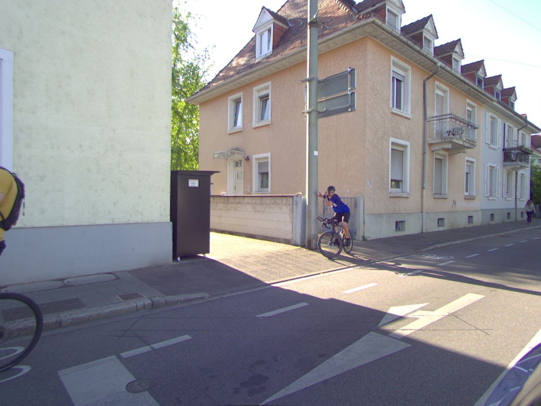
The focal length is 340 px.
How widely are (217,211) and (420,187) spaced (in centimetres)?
900

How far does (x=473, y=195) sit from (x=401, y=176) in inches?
307

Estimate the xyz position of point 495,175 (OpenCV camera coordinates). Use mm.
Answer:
(15027, -1798, 23190)

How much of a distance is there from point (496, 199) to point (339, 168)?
15.5m

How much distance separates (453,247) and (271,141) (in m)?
8.60

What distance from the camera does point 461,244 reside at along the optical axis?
12.2m

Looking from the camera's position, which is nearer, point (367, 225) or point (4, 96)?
point (4, 96)

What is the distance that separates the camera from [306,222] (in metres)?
10.0

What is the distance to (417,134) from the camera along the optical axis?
49.2ft

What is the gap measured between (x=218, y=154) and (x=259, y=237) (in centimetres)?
760

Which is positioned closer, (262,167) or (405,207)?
(405,207)

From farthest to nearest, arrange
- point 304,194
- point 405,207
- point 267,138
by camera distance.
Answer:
point 267,138, point 405,207, point 304,194

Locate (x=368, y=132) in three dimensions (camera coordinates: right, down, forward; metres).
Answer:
(3.55, -2.48, 12.37)

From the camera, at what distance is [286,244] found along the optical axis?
32.4 ft

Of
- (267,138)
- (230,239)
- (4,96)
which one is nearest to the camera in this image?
(4,96)

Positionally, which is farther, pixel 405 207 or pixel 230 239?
pixel 405 207

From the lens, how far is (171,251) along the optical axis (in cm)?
712

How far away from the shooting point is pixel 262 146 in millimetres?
16355

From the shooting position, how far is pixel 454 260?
897 cm

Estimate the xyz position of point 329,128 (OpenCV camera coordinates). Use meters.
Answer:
(2.32, -2.87, 13.50)

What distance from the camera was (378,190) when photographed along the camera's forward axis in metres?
12.8

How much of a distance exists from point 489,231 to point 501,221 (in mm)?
8571

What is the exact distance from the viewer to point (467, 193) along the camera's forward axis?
19.2m
